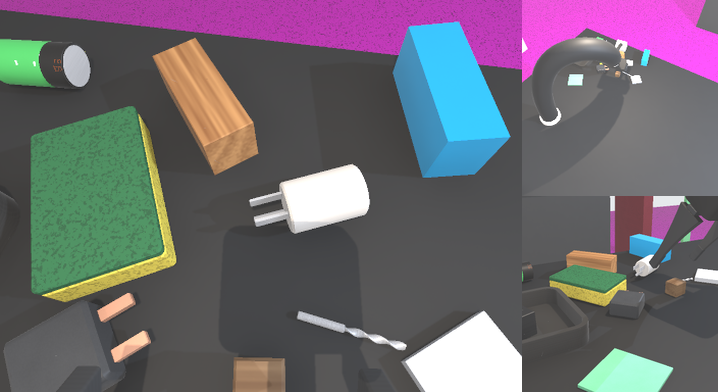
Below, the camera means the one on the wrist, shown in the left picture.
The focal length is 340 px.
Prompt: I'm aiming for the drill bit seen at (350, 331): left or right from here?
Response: right

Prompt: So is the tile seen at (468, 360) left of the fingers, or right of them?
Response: right

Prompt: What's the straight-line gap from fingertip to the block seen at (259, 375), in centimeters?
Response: 3.4 centimeters

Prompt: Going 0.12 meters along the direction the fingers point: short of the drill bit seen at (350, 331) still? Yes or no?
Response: no

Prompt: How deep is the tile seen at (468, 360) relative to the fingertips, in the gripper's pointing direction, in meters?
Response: 0.035 meters

